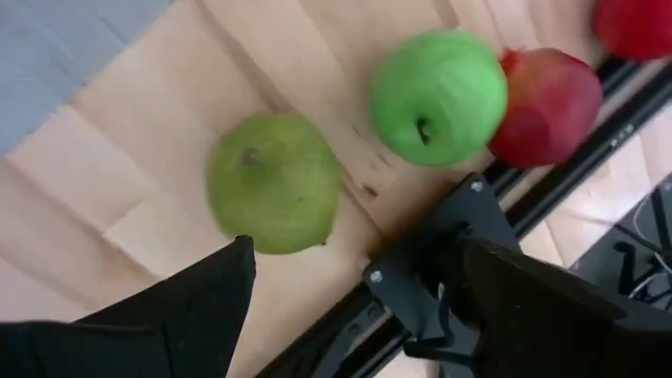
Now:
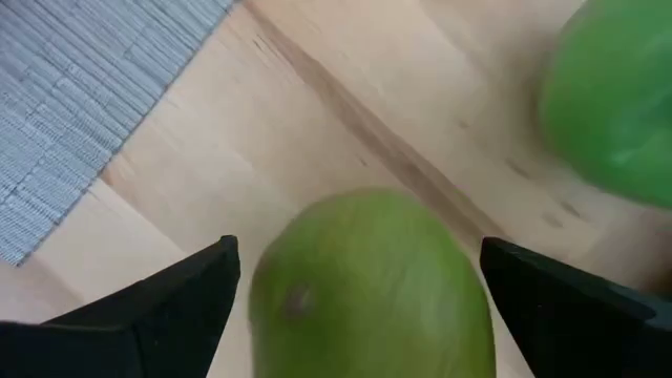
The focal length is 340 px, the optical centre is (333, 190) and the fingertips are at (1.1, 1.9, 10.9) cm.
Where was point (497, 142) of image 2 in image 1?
[346, 113]
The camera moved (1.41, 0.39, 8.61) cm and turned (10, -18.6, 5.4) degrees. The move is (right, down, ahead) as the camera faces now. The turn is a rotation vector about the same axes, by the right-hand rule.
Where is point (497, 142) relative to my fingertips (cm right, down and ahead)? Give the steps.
In image 1: (346, 113)
Lens distortion: small
Without the rotation = (346, 113) rotated by (-10, 18.6, -5.4) degrees = (455, 165)
Shift in x = 455 - 497 = -42 px
Pixels from centre = 455 - 333 = 122 px
Depth = (focal length * move right - pixels from centre * move ahead) / shift = (340 * 1.41 - 122 * 8.61) / (-42) = (479.4 - 1050.42) / (-42) = -571.02 / (-42) = 13.6 cm
Right of the camera = (x - centre x) * depth / focal length = (497 - 333) * 13.6 / 340 = 6.6 cm
Down from the camera = (y - centre y) * depth / focal length = (142 - 190) * 13.6 / 340 = -1.9 cm
Offset = (right, down, depth) - fingertips = (6.6, -1.9, 13.6) - (1.1, 1.9, 10.9) = (5.5, -3.8, 2.7) cm
Between the fingers? no
